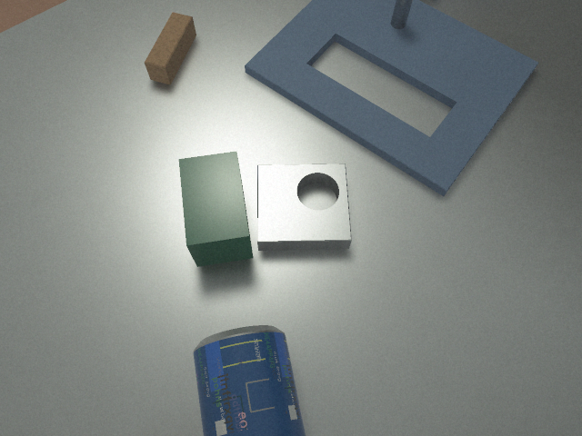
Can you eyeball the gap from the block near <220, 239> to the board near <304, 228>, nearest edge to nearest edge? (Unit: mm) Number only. 4
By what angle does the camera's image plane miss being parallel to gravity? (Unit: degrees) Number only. 66
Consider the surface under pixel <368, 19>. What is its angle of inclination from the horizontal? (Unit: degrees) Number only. 0
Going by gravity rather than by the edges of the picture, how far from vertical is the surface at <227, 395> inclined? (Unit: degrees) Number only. 71
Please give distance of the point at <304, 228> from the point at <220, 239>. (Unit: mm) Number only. 59
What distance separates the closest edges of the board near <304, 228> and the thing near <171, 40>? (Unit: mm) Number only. 109
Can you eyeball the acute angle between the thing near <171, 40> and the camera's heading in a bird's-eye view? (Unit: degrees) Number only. 16
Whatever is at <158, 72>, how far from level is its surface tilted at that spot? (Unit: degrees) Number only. 90
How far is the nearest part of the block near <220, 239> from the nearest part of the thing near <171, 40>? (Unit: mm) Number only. 94
